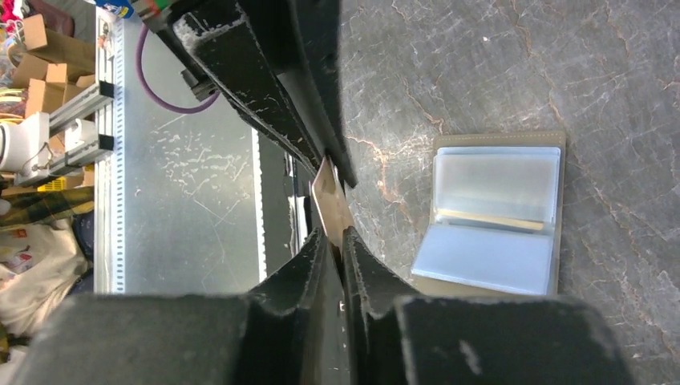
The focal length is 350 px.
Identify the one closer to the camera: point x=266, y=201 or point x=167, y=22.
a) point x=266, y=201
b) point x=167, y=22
b
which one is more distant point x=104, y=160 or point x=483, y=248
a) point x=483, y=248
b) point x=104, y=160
b
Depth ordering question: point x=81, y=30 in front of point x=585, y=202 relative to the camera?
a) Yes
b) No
b
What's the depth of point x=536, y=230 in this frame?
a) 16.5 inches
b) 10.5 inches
b
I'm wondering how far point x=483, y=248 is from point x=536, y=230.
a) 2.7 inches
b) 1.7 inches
b
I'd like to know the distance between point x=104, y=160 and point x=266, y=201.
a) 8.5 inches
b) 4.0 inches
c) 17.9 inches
c
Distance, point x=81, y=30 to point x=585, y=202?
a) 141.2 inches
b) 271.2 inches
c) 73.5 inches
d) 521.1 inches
a
